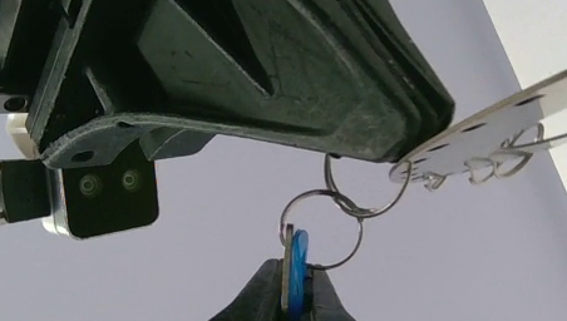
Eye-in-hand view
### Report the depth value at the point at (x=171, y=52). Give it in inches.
It's about 5.5 in away.

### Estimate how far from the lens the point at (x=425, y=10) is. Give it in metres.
About 0.758 m.

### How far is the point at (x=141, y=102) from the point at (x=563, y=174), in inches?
Approximately 23.4 in.

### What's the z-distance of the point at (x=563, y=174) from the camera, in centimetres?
The point at (x=563, y=174) sits about 61.5 cm away.

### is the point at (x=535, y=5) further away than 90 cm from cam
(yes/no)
No

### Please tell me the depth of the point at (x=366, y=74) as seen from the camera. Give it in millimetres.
Its depth is about 104 mm.

